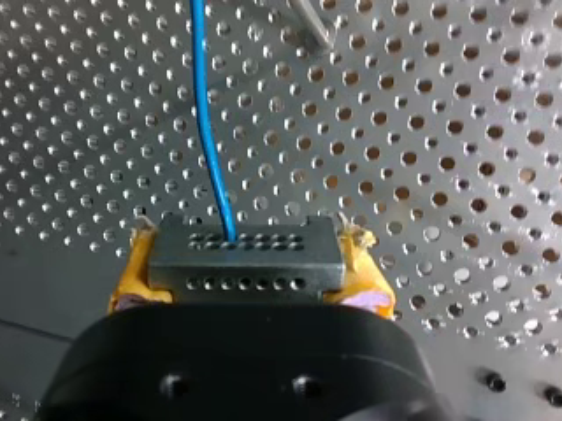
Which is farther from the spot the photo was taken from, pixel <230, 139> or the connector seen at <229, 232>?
Pixel <230, 139>

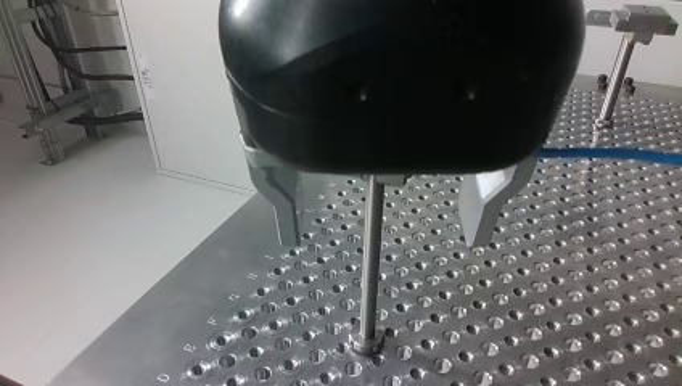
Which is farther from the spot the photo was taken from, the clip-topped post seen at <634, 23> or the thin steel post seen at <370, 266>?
The clip-topped post

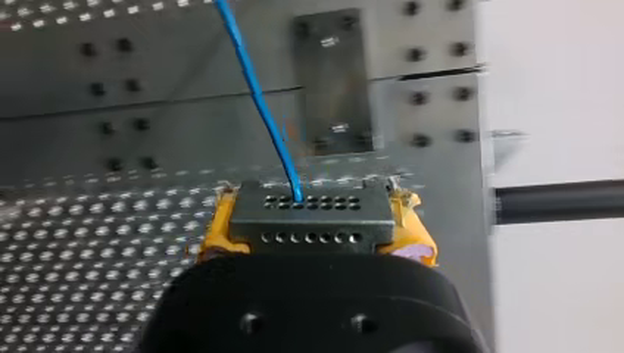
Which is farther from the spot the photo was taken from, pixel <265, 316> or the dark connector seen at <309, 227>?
The dark connector seen at <309, 227>

